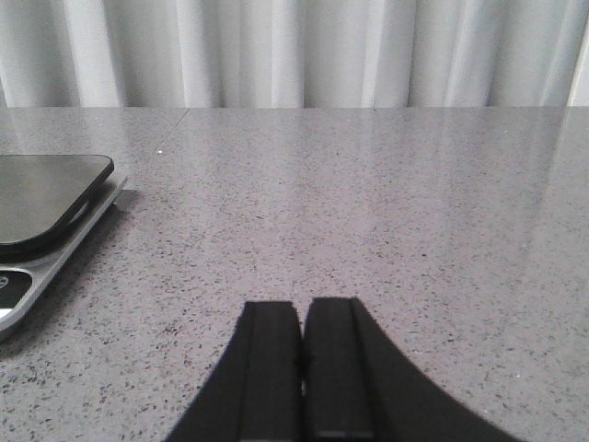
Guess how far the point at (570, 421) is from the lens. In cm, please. It's roughly 19.1cm from the lens.
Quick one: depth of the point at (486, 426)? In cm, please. Somewhere near 6.3cm.
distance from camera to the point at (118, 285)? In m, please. 0.277m.
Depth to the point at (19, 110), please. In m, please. Somewhere near 0.659m.
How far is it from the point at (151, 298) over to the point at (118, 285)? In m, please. ~0.027m
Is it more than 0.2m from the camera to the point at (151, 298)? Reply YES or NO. YES.
